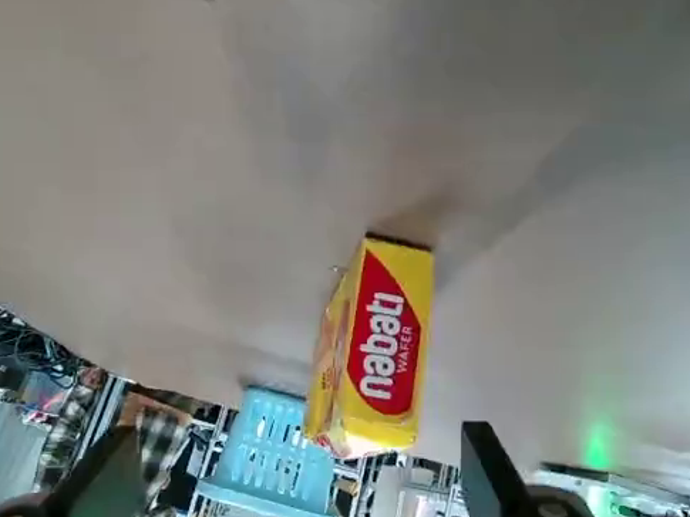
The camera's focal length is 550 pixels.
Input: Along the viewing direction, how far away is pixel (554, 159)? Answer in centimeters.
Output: 18.6 centimeters
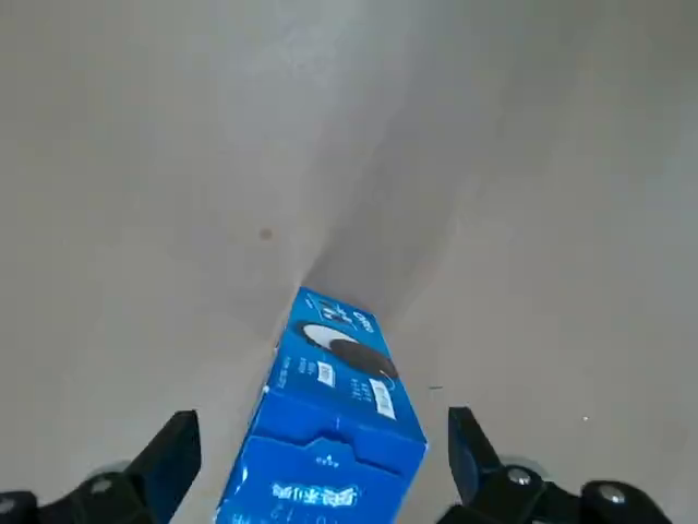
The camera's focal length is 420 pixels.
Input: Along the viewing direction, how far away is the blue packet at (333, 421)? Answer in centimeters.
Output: 14.1 centimeters
